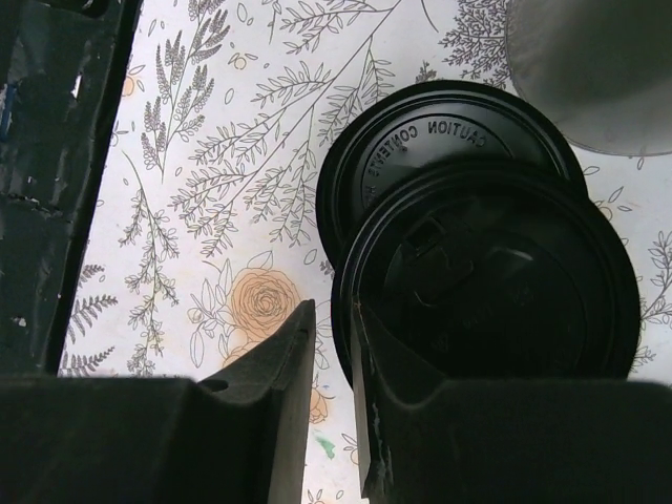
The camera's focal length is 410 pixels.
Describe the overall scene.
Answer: A dark two-fingered gripper reaches in from the bottom over a pale surface printed with plants and orange flowers. Two black lids overlap on the right, with part of a translucent item above them. A dark, scuffed object runs along the left edge.
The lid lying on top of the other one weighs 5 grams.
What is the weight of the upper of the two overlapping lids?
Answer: 5 grams
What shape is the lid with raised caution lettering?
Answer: It is round.
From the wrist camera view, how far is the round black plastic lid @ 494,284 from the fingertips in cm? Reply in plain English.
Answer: 5.7 cm in a straight line.
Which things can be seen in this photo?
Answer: Two black plastic lids, a translucent item at the top right, a dark worn object along the left, a botanical-print surface and the gripper's dark fingers.
